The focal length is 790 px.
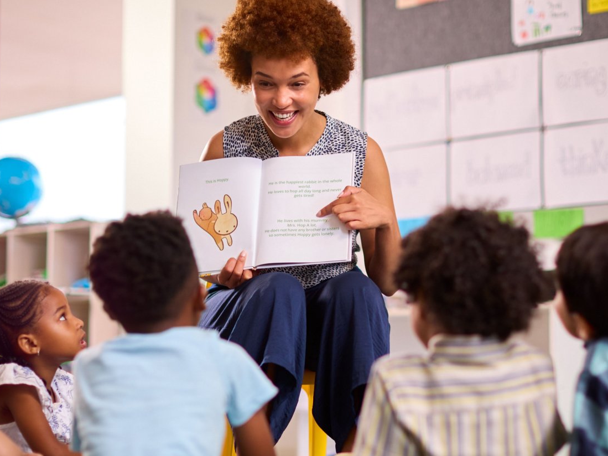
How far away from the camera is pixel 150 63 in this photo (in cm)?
354

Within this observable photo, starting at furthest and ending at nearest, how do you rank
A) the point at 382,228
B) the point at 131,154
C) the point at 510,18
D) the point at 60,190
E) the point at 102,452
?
the point at 60,190
the point at 131,154
the point at 510,18
the point at 382,228
the point at 102,452

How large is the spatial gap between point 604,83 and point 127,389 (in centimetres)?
223

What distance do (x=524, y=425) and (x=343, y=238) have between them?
1.93ft

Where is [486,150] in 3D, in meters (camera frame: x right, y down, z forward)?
(0.68, -0.29, 2.95)

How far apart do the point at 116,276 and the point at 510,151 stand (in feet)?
6.89

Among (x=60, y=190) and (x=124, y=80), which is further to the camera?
(x=60, y=190)

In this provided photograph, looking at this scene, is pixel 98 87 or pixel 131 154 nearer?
pixel 131 154

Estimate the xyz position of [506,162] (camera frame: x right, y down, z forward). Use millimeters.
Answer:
(737, -239, 2903)

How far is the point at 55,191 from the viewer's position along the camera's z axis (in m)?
7.16

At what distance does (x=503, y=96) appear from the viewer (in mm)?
2927

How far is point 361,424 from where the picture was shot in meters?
1.04

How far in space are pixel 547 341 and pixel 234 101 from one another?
5.97ft

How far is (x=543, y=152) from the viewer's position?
2.83 metres

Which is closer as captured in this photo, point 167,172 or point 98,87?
point 167,172

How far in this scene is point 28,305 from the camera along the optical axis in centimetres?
159

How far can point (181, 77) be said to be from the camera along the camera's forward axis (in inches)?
138

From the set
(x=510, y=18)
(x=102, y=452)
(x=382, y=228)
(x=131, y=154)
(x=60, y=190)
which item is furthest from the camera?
(x=60, y=190)

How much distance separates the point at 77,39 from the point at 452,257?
578 centimetres

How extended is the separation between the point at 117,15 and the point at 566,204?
4108 millimetres

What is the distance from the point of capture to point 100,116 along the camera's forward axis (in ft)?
24.2

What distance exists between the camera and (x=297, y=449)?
336cm

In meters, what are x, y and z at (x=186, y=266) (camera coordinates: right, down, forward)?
(-0.17, 0.05, 1.12)
